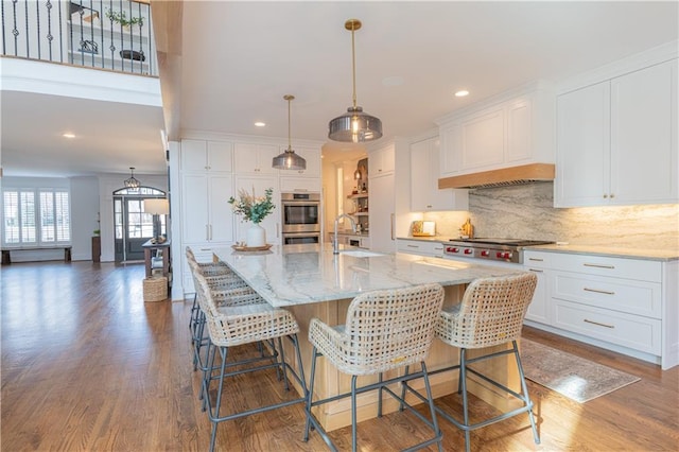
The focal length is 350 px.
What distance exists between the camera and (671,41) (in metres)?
2.64

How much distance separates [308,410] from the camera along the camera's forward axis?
1.81 m

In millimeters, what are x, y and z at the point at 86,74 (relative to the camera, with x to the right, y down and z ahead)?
(-2586, -1545, 3551)

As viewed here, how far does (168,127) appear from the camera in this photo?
412cm

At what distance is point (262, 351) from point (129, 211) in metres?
9.25

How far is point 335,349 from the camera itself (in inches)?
61.1

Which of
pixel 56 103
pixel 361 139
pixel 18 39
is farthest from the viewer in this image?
pixel 18 39

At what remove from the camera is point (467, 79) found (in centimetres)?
325

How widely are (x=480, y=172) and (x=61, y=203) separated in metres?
11.9

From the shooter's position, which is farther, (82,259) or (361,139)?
(82,259)

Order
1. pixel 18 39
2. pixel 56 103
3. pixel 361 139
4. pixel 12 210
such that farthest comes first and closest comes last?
pixel 12 210 → pixel 18 39 → pixel 56 103 → pixel 361 139

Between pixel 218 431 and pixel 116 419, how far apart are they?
65 centimetres

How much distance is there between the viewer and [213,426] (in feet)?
5.84

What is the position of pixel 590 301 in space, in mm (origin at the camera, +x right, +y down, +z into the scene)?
(2181, 659, 3020)

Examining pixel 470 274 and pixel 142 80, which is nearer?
pixel 470 274

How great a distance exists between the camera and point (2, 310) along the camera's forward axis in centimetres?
463

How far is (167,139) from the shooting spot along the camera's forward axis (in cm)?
512

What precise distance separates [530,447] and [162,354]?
2.81 meters

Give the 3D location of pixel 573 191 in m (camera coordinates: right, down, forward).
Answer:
(2.28, -0.34, 3.39)

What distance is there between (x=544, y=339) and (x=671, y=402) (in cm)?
114

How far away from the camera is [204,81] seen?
3215 mm

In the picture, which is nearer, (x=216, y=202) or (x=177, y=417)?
(x=177, y=417)

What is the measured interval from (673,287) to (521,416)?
1.69 metres
